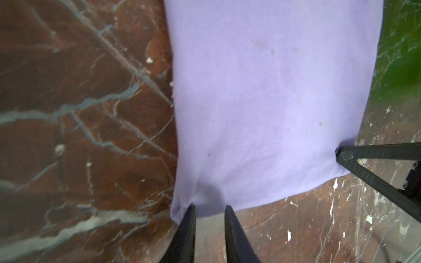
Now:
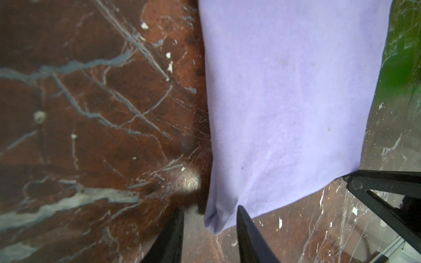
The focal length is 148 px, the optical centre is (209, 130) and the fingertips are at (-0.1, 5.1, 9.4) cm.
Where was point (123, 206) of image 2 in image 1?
[134, 226]
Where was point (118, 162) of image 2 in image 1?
[128, 185]
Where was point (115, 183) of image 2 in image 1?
[126, 205]
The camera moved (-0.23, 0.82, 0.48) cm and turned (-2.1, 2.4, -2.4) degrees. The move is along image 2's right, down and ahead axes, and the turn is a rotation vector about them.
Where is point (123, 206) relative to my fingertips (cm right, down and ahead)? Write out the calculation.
Same point in image 1: (134, 226)
Lens distortion: small, but non-square pixels can throw off triangulation
Depth ≈ 8.1 cm
Right of the camera ≈ -4.7 cm
Down from the camera ≈ 3.9 cm
From the fingertips = (right, down, depth) - fingertips = (-4.7, 3.9, 8.1) - (-0.1, 5.1, 9.4) = (-4.6, -1.2, -1.3) cm
Between the fingers? maybe
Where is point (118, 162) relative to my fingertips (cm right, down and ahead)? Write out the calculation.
Same point in image 1: (128, 185)
Lens distortion: small, but non-square pixels can throw off triangulation
Depth ≈ 7.7 cm
Right of the camera ≈ -4.8 cm
Down from the camera ≈ 1.5 cm
From the fingertips = (right, down, depth) - fingertips = (-4.8, 1.5, 7.7) - (-0.1, 5.1, 9.4) = (-4.7, -3.6, -1.7) cm
Between the fingers? no
